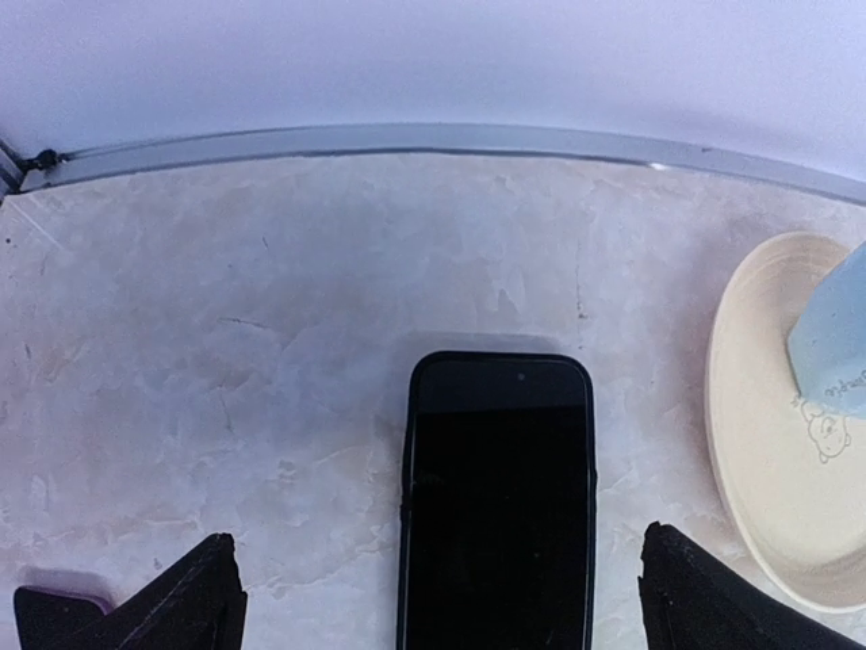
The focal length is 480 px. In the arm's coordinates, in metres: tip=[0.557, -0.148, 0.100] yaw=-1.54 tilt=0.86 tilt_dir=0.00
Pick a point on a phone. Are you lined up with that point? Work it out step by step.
Phone: pixel (497, 511)
Where the gripper would land if lowered straight down: (433, 544)
Gap right in the picture ≈ 0.024 m
Gap up in the picture ≈ 0.011 m
Picture right, in the arm's axes = (cos(yaw), sin(yaw)) = (cos(-1.54), sin(-1.54)) = (0.031, -1.000)
Picture up, in the arm's axes = (-sin(yaw), cos(yaw)) = (1.000, 0.031)
Move = gap right × picture right + gap up × picture up = 0.024 × (0.031, -1.000) + 0.011 × (1.000, 0.031) = (0.012, -0.024) m
Target = tip + move = (0.557, -0.148) + (0.012, -0.024) = (0.569, -0.172) m
Distance to move = √(0.012² + (-0.024)²) = 0.027 m
Lined up (within 0.02 m)? 0.027 ≥ 0.02, so no
